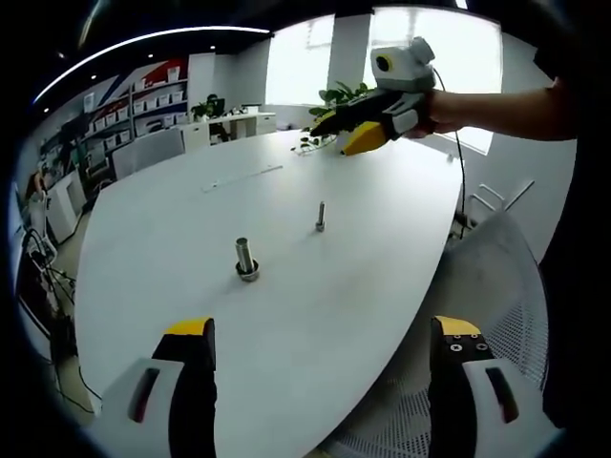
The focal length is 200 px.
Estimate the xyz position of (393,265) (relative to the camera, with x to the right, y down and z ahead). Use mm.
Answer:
(135, 55, 329)

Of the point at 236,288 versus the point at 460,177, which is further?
the point at 460,177

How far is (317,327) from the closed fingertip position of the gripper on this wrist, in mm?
129

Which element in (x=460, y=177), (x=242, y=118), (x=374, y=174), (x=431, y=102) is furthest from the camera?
(x=242, y=118)

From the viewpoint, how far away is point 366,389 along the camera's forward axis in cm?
16.7

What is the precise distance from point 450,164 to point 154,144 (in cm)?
189.6

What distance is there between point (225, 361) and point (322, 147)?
98.9 cm

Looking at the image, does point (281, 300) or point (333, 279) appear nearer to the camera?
point (281, 300)

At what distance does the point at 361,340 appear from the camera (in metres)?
0.219

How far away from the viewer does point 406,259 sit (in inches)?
13.53

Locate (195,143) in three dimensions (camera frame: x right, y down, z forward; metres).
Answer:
(-1.409, -1.060, 1.886)

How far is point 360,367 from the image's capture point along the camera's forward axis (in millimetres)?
189

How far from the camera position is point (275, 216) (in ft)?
1.385

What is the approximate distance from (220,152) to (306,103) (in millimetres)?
2655

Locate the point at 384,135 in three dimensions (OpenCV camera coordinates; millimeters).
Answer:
(73, -104, 188)

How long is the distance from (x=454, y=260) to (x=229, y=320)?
0.401 metres

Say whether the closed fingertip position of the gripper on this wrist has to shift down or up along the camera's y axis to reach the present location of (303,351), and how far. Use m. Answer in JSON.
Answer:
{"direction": "down", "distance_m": 0.076}

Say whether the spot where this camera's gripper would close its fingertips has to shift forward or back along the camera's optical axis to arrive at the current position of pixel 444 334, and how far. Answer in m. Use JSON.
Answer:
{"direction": "back", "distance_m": 0.037}

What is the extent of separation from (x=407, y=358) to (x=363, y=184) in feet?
1.675

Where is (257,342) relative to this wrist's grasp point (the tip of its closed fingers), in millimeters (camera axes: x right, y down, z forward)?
(-72, 68, 91)

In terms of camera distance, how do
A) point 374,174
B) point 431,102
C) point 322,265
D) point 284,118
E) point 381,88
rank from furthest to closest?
point 284,118, point 374,174, point 322,265, point 381,88, point 431,102

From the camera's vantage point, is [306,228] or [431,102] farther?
[306,228]

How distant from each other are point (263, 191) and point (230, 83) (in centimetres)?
462.8

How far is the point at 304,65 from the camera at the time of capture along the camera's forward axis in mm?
2453

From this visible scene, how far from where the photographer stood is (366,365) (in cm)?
19.1

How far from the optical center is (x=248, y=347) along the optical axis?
7.83 inches

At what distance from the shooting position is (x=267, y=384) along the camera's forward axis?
0.167 m
